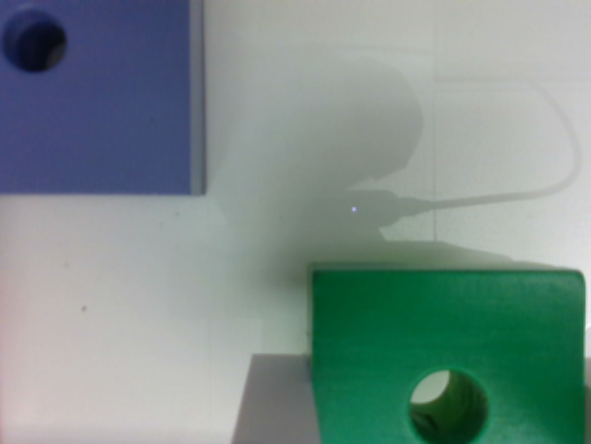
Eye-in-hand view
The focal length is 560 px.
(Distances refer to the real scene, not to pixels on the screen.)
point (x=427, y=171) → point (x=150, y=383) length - 111 mm
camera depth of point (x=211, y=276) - 180 mm
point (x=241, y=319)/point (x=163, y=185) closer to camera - Point (x=163, y=185)
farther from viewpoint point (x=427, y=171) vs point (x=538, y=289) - Point (x=427, y=171)
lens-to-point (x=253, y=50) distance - 176 mm
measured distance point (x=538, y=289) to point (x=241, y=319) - 93 mm
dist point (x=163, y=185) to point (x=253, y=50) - 56 mm
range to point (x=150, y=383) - 182 mm
